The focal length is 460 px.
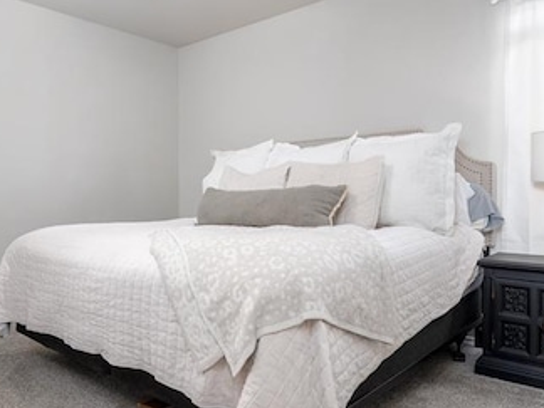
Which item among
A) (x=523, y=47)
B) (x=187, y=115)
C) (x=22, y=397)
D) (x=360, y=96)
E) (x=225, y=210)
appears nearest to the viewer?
(x=22, y=397)

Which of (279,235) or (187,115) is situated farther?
(187,115)

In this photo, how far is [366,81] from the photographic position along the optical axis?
3.59 m

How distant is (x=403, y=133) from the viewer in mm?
3349

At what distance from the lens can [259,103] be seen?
421 cm

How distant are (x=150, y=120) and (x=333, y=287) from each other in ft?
11.7

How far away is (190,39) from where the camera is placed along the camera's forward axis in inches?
180

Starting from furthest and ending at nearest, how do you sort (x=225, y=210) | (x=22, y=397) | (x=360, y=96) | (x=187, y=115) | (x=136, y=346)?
(x=187, y=115) → (x=360, y=96) → (x=225, y=210) → (x=22, y=397) → (x=136, y=346)

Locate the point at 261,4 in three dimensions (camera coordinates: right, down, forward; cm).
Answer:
(-11, -161, 378)

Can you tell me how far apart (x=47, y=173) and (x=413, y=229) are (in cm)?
286

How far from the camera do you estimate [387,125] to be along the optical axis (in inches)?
137

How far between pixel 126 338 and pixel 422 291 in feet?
4.18

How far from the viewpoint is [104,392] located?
215cm

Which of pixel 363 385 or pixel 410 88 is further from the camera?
pixel 410 88

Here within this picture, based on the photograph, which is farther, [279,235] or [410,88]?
[410,88]

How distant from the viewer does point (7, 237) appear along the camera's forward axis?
339 cm

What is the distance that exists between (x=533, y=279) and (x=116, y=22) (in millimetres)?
3654

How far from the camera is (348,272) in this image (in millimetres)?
1563

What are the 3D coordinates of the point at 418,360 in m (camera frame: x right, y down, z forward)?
(0.65, 0.71, 2.19)

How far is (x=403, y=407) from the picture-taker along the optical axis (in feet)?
7.07

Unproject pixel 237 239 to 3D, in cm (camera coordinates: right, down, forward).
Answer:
(-13, 12, 162)

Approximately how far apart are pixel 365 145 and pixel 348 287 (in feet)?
5.14

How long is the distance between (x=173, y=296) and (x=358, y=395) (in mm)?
747
